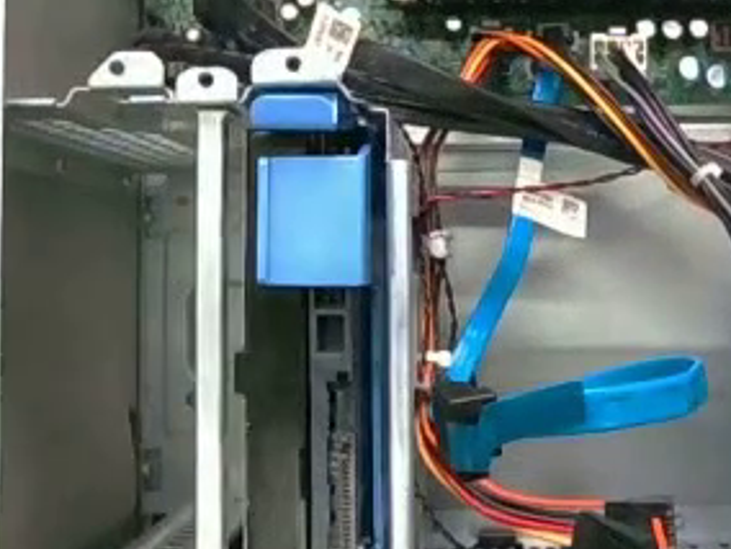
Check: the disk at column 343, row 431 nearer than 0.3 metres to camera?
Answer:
Yes
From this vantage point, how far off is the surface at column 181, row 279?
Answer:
0.370 metres
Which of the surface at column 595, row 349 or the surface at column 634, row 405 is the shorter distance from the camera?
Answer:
The surface at column 634, row 405
